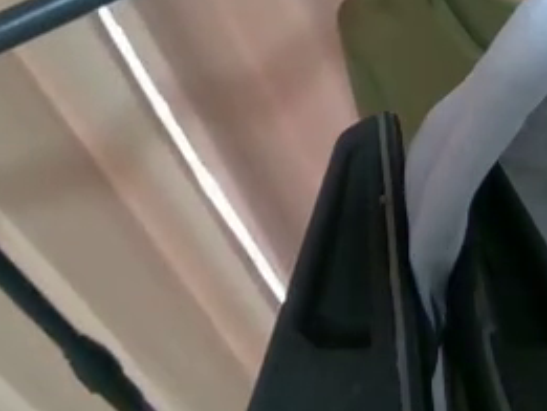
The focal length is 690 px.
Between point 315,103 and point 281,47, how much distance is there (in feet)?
0.290

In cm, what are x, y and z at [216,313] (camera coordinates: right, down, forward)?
(-8.0, 16.0, 105.3)

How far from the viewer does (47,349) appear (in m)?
1.043

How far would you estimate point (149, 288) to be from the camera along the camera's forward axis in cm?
99.2

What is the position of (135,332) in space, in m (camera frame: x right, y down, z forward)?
(-0.193, 0.180, 1.022)

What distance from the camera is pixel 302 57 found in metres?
0.811

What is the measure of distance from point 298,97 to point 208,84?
0.111m

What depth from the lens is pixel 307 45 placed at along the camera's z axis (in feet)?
2.627

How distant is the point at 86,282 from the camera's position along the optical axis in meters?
0.946

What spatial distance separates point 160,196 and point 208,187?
2.44 inches

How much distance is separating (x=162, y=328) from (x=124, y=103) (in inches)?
14.55

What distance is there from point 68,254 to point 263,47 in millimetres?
368

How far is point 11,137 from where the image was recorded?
2.649 feet

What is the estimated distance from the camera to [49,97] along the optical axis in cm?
79.6

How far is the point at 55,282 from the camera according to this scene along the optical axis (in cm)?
93.8

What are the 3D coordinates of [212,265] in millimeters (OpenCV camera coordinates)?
(-81, 83, 989)

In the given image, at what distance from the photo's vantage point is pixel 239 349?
110.7 centimetres
